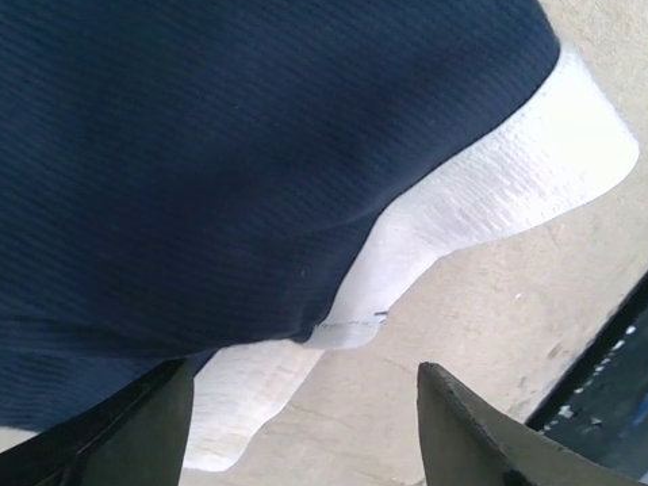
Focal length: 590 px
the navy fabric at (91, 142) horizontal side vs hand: left
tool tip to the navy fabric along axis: 1.8 cm
